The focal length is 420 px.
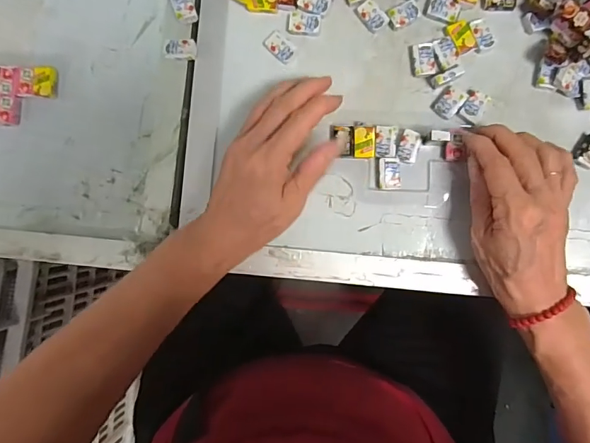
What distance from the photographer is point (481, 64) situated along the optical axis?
33.2 cm

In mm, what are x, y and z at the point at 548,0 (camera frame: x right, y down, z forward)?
(202, -176, 306)

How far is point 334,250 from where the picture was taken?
34.9cm

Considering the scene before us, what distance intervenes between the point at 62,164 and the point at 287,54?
0.719 feet

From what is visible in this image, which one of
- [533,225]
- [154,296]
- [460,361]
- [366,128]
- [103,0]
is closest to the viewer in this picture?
[533,225]

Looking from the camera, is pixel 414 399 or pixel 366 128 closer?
pixel 366 128

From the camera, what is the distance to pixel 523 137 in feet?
0.983

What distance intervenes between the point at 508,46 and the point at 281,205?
23.2 cm

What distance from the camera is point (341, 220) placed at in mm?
350

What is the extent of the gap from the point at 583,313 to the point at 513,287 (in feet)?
0.177

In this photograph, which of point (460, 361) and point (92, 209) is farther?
point (460, 361)

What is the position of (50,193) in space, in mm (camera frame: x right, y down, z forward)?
(-213, -27, 390)

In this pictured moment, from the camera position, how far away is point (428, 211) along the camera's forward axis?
1.119ft

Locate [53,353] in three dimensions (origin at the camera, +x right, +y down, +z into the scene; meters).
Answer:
(-0.148, 0.080, 0.283)

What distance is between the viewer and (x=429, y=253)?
34.1cm

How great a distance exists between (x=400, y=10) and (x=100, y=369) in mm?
344

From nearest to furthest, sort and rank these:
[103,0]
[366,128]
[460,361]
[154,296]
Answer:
1. [154,296]
2. [366,128]
3. [103,0]
4. [460,361]

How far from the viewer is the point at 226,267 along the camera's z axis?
0.990 ft

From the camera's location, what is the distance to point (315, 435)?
12.09 inches

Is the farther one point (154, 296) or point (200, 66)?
point (200, 66)

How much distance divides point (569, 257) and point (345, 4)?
0.280 m

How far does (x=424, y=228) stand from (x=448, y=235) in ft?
0.065

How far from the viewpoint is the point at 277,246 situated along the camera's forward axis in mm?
354
